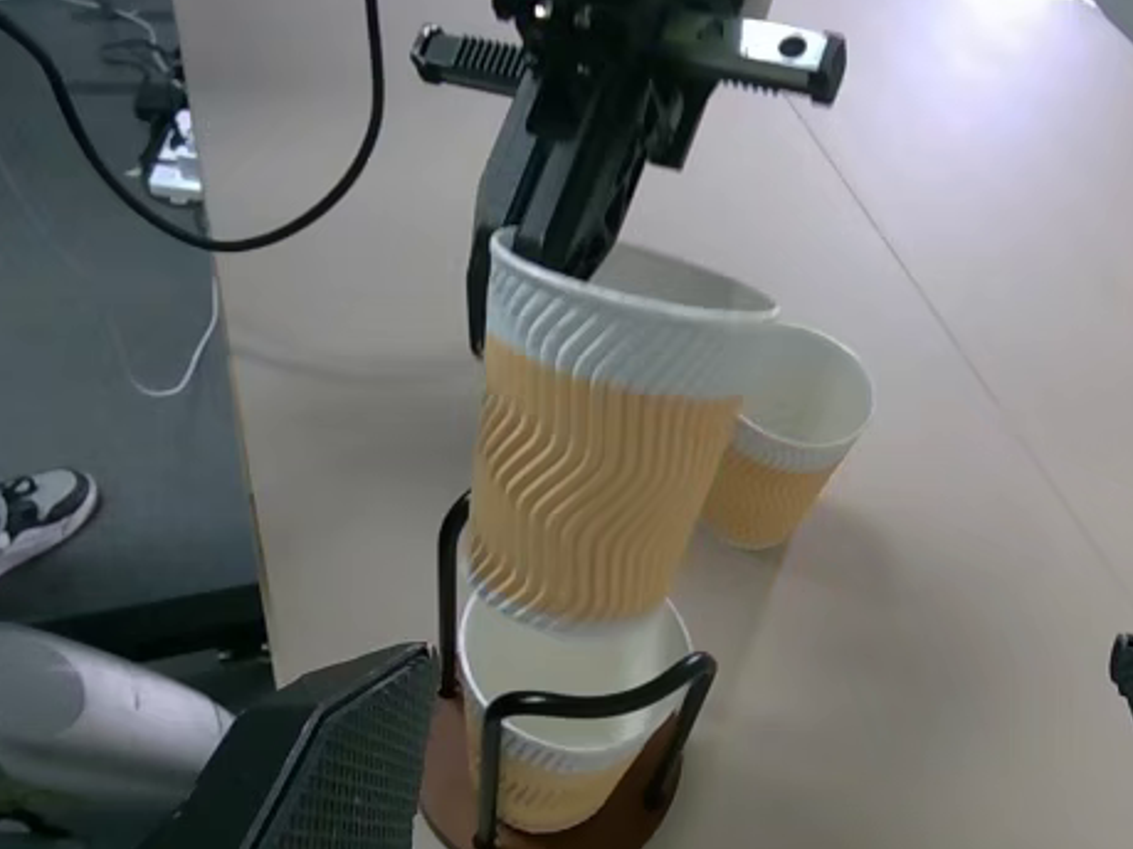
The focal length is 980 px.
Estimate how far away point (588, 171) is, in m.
0.233
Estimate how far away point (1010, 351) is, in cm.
56.1
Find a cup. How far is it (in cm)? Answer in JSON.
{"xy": [808, 405], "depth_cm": 43.8}
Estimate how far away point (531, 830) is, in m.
0.342
